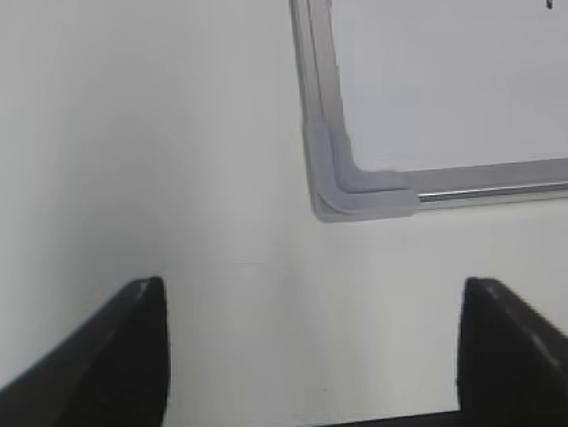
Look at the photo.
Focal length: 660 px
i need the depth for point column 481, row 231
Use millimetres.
Point column 481, row 231 sits about 317 mm away.
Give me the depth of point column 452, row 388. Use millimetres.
301 mm or so.
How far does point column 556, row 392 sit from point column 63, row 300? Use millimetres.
Best guess: 260 mm.
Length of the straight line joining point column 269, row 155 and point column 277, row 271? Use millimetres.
They're about 57 mm apart.
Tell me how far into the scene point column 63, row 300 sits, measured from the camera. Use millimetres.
Roughly 307 mm.
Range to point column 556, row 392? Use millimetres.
I'd say 84 mm.
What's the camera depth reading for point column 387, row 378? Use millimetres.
Point column 387, row 378 sits about 301 mm away.
